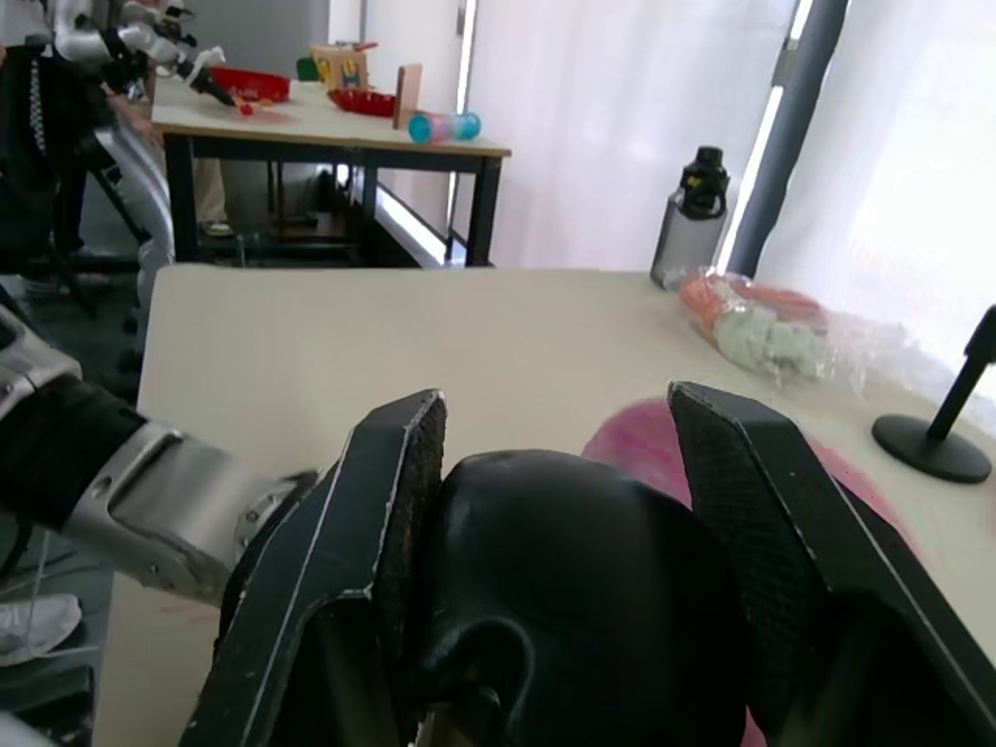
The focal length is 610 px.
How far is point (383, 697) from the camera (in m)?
0.06
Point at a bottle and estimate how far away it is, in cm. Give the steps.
Pixel: (696, 209)
Endpoints: (682, 268), (712, 147)
Span in pixels = √((712 - 682)² + (268 - 147)²) = 125 px
Real span ≈ 17.8 cm
Depth = focal length × real span / span in pixels = 610 × 17.8 / 125 = 86.9 cm
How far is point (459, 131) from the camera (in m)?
1.64
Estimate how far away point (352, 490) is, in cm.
6.6
